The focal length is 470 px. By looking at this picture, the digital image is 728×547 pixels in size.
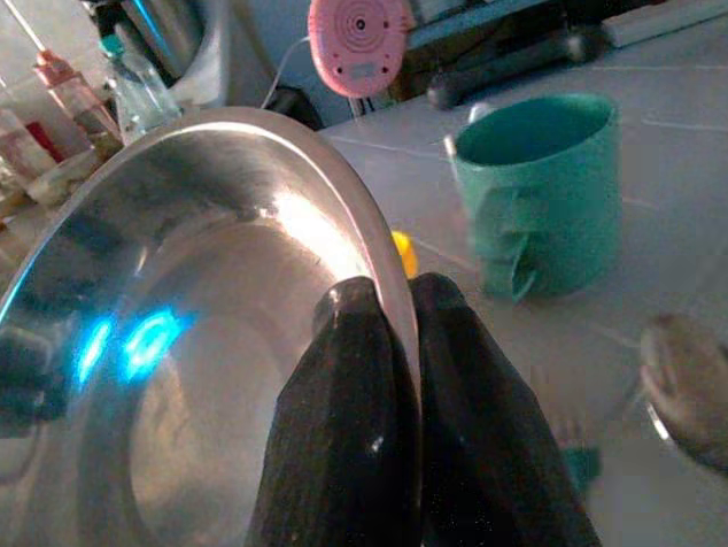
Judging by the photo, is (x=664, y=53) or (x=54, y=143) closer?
(x=664, y=53)

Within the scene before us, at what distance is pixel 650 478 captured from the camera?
16.6 centimetres

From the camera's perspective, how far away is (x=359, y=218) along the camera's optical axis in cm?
8.6

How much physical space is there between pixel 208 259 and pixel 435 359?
4.47 inches

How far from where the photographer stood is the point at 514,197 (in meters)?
0.211

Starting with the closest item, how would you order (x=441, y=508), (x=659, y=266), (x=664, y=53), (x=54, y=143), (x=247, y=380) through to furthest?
(x=441, y=508)
(x=247, y=380)
(x=659, y=266)
(x=664, y=53)
(x=54, y=143)

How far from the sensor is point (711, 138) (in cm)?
31.9

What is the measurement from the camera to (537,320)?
9.38 inches

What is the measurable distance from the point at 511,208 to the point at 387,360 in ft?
0.547

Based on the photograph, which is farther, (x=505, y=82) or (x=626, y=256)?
(x=505, y=82)

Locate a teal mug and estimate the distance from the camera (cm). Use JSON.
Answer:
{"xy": [537, 205], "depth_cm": 21.0}

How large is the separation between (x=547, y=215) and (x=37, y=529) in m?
0.227

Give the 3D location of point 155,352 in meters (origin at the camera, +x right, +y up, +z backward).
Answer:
(-0.075, -0.028, -0.167)

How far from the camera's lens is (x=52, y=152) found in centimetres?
103.9

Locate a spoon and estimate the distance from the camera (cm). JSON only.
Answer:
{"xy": [687, 390], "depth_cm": 18.5}

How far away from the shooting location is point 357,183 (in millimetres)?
91

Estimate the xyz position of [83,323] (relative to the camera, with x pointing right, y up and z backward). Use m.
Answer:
(-0.104, -0.018, -0.171)

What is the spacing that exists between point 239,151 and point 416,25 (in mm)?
527

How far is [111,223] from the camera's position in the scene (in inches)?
6.33
